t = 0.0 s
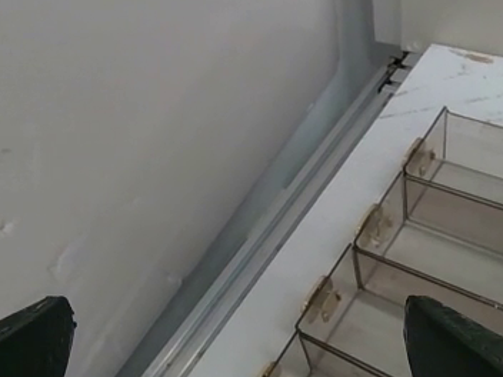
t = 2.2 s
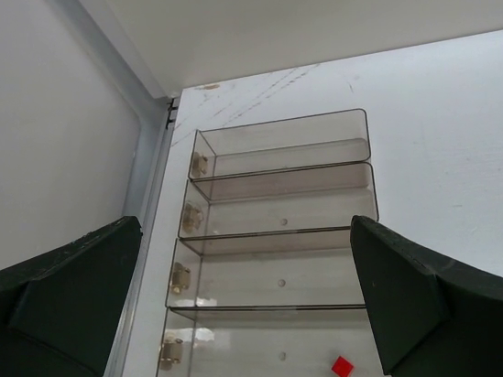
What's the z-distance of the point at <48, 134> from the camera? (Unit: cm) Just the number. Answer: 48.8
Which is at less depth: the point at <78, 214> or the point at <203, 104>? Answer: point at <78, 214>
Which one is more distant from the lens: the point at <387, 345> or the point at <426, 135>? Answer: point at <426, 135>
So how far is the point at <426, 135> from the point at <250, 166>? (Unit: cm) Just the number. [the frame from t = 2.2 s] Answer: 23.9
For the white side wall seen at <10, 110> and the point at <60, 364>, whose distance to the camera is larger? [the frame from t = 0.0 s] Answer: white side wall seen at <10, 110>
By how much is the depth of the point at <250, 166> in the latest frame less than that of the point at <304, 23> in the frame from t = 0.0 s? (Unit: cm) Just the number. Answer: 11.5
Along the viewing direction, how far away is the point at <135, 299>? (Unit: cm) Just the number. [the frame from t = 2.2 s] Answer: 47.6
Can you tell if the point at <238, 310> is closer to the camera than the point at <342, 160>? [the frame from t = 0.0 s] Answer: Yes
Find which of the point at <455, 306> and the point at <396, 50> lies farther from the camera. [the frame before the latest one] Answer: point at <396, 50>
